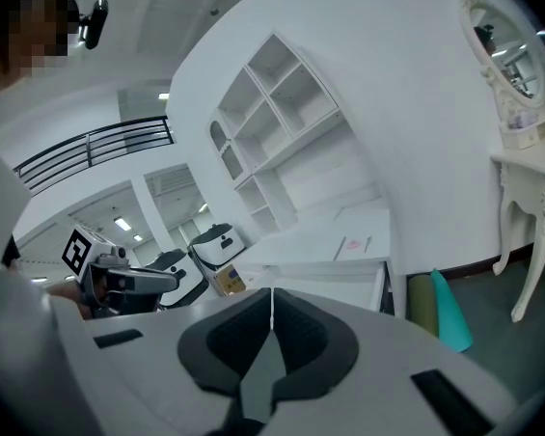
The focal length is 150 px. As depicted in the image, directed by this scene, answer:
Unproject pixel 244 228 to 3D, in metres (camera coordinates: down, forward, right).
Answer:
(0.133, 1.866, -0.364)

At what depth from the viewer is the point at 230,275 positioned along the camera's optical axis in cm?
127.3

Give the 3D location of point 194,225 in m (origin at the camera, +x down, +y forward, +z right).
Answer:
(0.327, 5.957, -3.447)

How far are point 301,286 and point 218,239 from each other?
121.8 centimetres

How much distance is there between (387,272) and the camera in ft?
1.25

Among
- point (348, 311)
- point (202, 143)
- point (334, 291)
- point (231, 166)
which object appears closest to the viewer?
point (348, 311)

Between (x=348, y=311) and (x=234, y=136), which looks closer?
(x=348, y=311)

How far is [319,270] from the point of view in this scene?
626 millimetres

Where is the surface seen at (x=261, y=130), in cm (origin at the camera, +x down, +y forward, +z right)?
(-72.3, 109.2, -8.7)

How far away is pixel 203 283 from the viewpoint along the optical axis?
1.31 meters

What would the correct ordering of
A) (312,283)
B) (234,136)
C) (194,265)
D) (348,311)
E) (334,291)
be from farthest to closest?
(194,265)
(234,136)
(312,283)
(334,291)
(348,311)

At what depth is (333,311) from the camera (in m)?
0.07

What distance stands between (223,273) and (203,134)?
5.621ft

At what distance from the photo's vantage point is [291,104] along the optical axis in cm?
83.6

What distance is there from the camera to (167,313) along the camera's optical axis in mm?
56

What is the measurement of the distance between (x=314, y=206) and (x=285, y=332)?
3.505ft

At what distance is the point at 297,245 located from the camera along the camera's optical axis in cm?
75.5

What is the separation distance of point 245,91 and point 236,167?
0.61 meters

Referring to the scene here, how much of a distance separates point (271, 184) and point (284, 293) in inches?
42.53

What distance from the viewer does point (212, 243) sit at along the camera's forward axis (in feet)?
5.03

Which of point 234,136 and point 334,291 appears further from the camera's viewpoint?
point 234,136

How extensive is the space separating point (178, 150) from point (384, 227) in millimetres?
3046

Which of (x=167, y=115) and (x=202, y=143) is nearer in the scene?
(x=202, y=143)
